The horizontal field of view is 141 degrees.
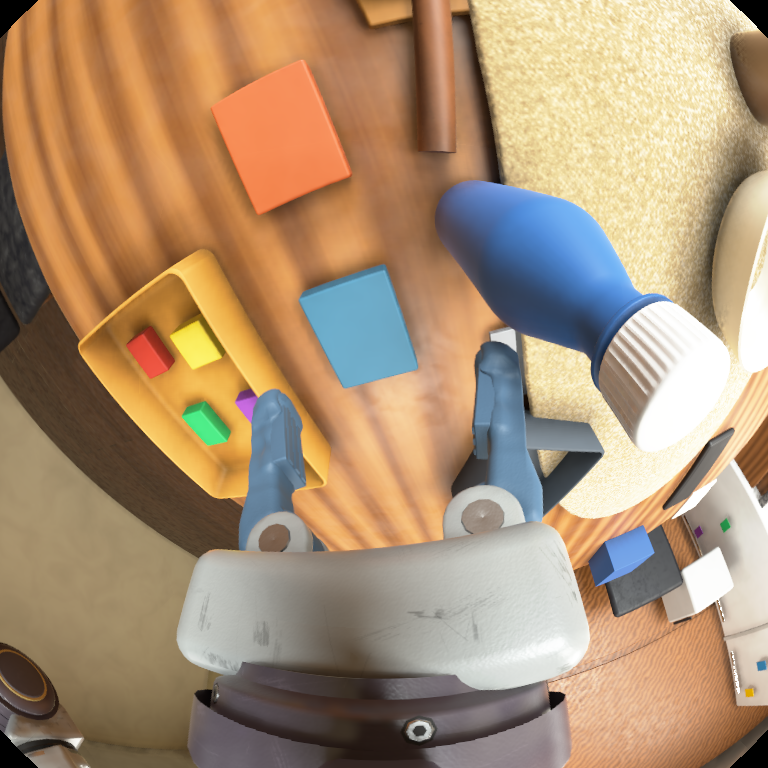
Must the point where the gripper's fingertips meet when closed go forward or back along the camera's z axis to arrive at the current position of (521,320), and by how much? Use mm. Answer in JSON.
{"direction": "back", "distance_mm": 36}

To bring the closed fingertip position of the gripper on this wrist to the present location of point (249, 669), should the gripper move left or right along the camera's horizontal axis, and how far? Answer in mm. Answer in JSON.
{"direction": "left", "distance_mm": 20}

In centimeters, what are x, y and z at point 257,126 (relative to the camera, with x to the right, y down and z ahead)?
(-6.9, -14.1, 11.9)

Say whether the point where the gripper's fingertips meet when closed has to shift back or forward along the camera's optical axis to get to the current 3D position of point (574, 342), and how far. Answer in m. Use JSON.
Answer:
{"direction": "back", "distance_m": 0.054}

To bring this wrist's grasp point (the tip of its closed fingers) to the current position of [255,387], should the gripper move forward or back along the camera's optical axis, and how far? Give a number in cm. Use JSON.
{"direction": "forward", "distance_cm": 7.6}

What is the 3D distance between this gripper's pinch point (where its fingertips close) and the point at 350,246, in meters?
0.109

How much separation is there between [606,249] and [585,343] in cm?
2.9

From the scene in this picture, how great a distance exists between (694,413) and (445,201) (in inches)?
6.05

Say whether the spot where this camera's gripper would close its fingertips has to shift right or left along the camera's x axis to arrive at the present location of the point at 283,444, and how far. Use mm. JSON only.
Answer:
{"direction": "left", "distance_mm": 32}

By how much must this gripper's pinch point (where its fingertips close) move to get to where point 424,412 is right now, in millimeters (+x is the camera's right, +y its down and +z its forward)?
(37, 24, 152)

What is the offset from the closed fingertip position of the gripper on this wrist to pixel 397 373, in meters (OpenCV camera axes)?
(0.011, -0.009, 0.106)

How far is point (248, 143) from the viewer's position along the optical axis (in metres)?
0.125

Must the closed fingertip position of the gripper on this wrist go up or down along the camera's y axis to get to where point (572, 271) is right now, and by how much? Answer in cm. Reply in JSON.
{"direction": "up", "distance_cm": 2.9}

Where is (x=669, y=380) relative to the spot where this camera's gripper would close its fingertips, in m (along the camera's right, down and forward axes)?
(0.047, -0.002, -0.088)

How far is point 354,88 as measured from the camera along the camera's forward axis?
0.119 metres

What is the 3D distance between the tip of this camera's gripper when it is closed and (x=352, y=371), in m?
0.107

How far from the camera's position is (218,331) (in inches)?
6.73

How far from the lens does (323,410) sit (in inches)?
10.73

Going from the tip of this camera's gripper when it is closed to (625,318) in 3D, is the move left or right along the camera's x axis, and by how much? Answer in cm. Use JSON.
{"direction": "right", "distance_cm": 4.9}

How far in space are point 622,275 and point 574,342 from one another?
22 millimetres
